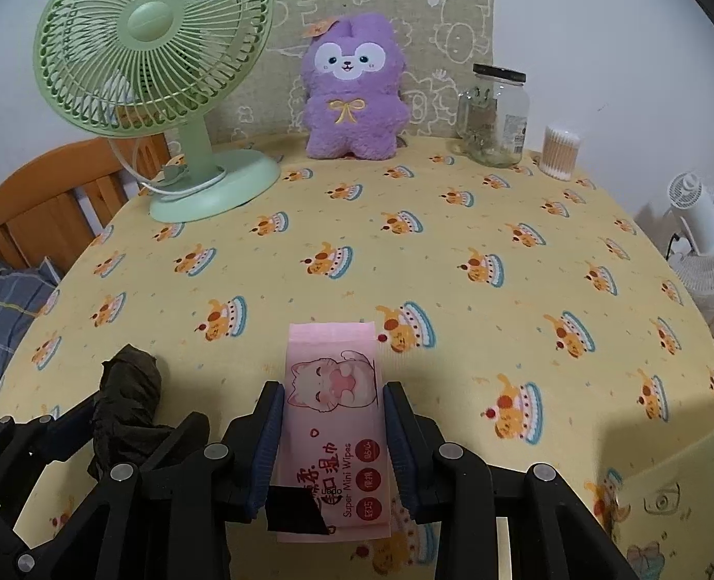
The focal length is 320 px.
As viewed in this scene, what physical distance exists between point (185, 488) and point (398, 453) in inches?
2.36

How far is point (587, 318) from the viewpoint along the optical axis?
189 millimetres

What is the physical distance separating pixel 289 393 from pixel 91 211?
0.742 meters

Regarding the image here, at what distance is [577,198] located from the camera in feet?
1.090

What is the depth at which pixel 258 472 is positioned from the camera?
7.1 centimetres

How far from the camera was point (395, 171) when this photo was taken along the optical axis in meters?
0.359

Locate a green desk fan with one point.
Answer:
(155, 82)

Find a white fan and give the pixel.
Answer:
(707,237)

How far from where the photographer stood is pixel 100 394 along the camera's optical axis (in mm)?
102

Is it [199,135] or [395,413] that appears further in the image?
[199,135]

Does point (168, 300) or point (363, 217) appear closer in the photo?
point (168, 300)

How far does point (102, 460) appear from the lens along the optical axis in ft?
0.270

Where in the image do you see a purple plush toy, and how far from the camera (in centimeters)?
(353, 90), 33.4 centimeters

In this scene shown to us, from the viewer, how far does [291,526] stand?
3.45 inches

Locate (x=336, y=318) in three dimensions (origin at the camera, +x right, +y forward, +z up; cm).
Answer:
(-1.2, 19.6, -1.7)

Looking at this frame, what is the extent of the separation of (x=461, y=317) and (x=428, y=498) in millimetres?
143

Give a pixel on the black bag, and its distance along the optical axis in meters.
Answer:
(126, 402), 0.107 meters

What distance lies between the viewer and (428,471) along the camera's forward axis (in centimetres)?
7.0

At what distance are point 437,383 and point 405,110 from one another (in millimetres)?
350

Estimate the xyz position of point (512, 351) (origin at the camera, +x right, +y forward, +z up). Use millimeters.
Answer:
(94, 173, -35)

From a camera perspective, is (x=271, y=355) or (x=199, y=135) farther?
(x=199, y=135)

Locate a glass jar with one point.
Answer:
[495,115]
